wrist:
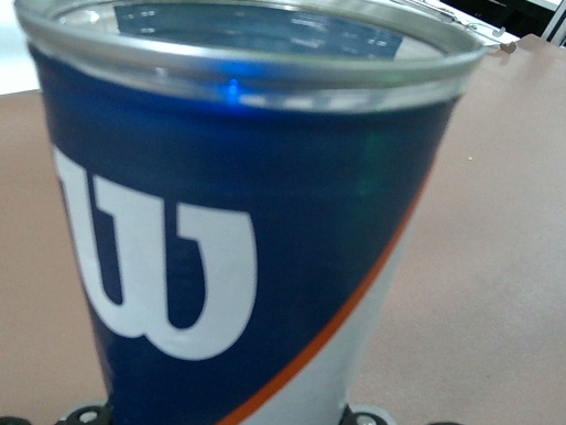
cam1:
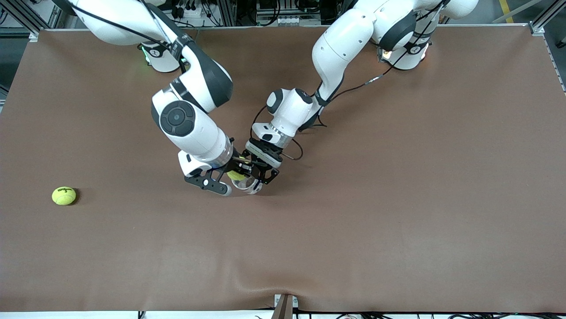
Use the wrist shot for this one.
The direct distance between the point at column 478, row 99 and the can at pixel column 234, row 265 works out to 702mm.
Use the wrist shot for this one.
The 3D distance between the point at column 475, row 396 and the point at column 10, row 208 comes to 348mm.
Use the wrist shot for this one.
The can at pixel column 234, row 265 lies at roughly 69mm from the camera.
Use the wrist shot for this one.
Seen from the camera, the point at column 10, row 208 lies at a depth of 304mm.
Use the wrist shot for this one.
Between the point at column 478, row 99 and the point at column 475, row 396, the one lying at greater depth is the point at column 478, row 99.
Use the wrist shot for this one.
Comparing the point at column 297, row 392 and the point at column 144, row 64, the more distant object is the point at column 297, row 392.
